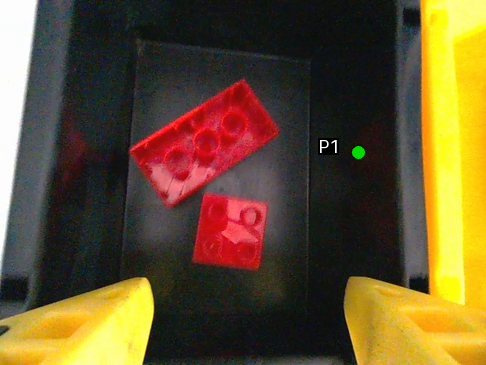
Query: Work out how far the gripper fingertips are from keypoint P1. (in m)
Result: 0.069
